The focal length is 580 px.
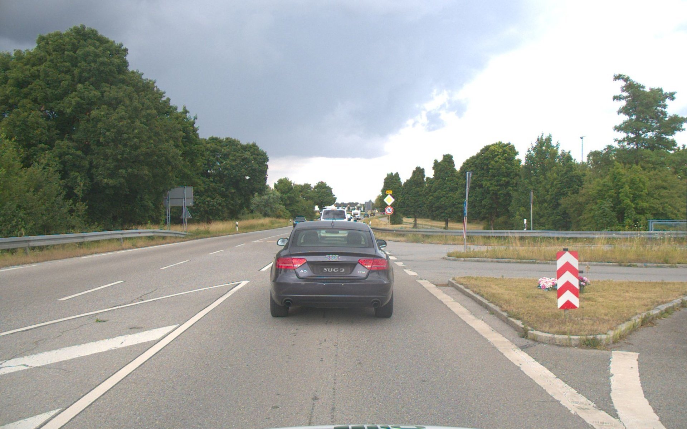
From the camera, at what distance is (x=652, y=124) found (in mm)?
37003

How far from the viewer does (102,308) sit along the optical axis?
943 centimetres

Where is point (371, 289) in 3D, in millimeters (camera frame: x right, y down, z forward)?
(303, 1006, 7730)

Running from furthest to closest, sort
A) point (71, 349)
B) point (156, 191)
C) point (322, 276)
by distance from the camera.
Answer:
point (156, 191) > point (322, 276) > point (71, 349)

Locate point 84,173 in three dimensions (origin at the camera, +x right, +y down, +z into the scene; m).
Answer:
(-14.32, -1.92, 31.23)

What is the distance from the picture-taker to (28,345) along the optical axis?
6.64 meters

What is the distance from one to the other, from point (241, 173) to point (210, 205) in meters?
4.85

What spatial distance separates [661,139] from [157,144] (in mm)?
32852

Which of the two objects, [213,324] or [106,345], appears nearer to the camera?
[106,345]

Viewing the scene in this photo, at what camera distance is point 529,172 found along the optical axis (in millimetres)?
53374

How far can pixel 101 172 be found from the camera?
31.3 meters

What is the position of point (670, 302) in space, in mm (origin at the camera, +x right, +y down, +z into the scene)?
(5426, 1479, 9744)

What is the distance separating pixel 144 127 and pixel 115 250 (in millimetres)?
10279

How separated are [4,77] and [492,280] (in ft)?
117

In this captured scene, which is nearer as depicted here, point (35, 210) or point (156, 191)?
point (35, 210)

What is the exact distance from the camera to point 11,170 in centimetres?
2049

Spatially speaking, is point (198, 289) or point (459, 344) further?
point (198, 289)

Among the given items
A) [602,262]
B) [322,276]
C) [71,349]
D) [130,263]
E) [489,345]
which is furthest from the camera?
[602,262]

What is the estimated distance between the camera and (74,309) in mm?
9174

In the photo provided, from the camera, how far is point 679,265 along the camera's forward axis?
19.2 metres

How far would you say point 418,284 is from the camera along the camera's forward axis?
12.9 m

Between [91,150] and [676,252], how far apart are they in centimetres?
3483

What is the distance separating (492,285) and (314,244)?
5110 millimetres
